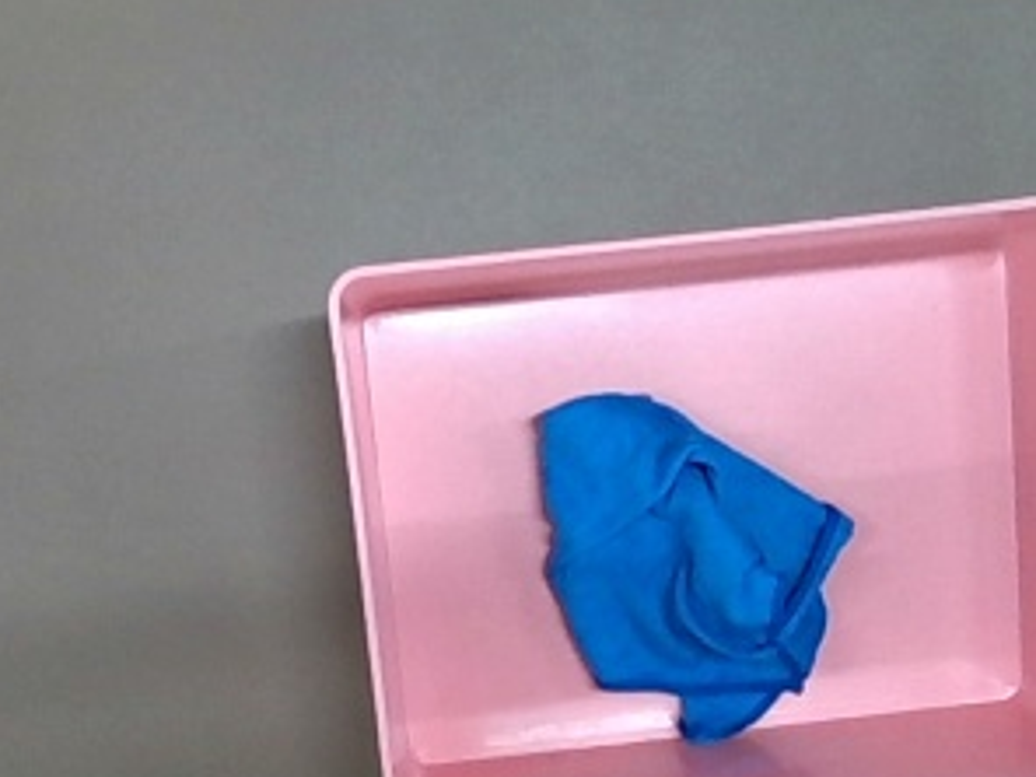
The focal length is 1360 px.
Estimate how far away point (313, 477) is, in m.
0.624
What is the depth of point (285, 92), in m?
0.596
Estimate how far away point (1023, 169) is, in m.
0.605
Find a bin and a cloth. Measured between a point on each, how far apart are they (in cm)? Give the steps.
Bin: at (376, 579), depth ~ 60.0 cm
Cloth: at (687, 575), depth ~ 62.3 cm
Offset across the image ~ 14.2 cm
Depth offset = 62.3 - 60.0 = 2.3 cm
Straight-line distance = sqrt(offset across the image**2 + depth offset**2) = sqrt(14.2**2 + 2.3**2) = 14.4 cm
